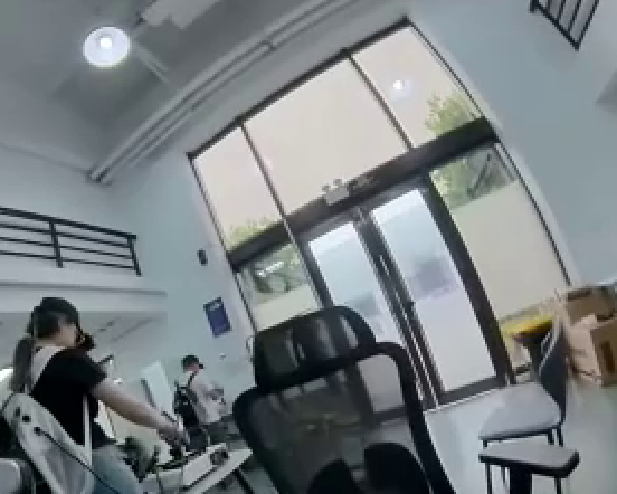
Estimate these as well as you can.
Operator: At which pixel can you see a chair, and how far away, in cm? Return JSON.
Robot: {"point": [347, 428], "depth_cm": 84}
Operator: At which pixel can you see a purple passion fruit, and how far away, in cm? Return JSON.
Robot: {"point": null, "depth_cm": null}
